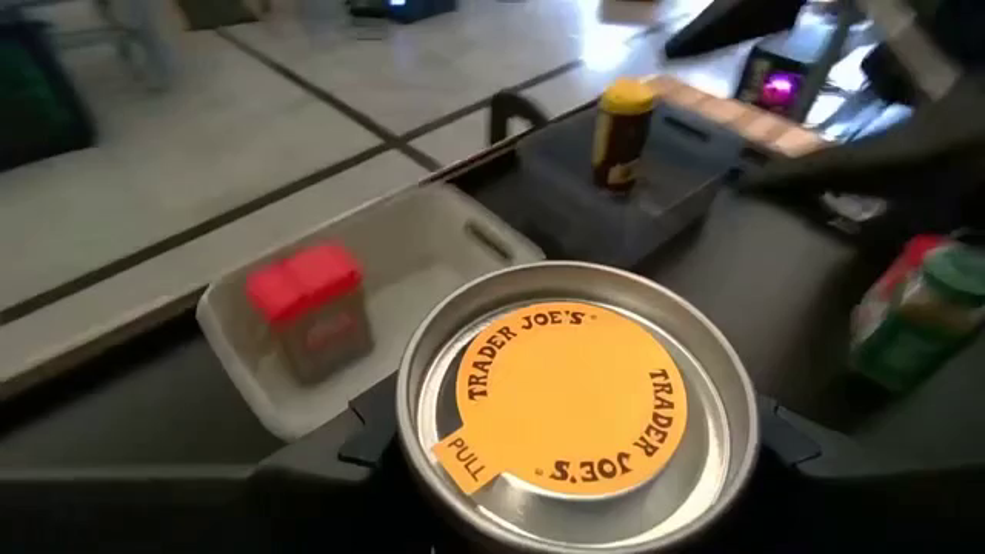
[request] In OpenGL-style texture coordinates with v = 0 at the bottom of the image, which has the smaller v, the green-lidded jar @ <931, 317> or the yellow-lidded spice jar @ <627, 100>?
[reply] the green-lidded jar
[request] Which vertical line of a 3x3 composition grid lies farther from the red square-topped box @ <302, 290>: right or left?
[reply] right
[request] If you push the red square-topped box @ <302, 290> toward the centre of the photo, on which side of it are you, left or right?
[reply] left
